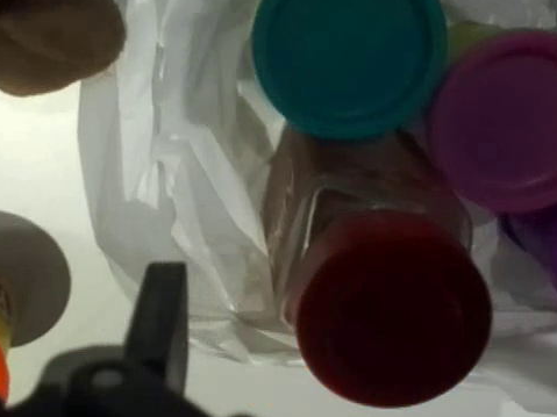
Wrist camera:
**Can you tell how far the spot at <406, 117> is from the camera? Answer in centimeters. A rough figure will do.**
23

**Can you tell how far the spot at <507, 79> is from the camera? Answer in centimeters. A rough figure will do.**
23

**Can you tell how far the spot at <214, 185> is from the camera? Answer in centimeters. A rough figure will do.**
25

**Can you tell how far the spot at <218, 306> is from the camera? Answer in centimeters. A rough figure will do.**
24

